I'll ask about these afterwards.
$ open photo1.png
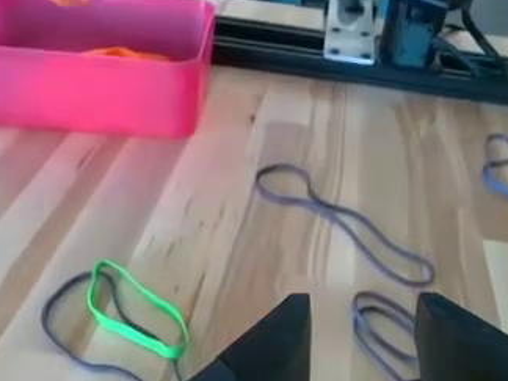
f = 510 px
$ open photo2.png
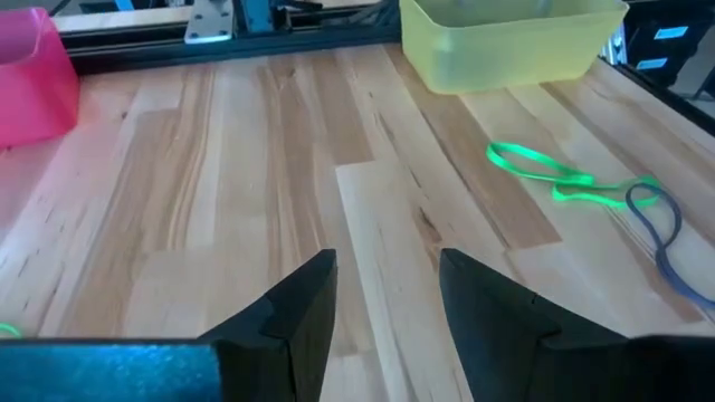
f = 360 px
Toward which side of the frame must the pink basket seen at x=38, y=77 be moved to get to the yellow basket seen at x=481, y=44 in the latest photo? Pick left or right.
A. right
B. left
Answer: A
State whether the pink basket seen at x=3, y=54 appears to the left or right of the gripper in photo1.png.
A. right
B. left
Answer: B
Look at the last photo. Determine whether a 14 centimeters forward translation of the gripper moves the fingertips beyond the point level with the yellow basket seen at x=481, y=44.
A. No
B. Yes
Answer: A
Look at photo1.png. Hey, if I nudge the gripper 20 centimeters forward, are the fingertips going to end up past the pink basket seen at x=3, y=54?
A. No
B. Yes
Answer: A
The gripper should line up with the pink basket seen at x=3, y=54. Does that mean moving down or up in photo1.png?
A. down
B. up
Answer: B
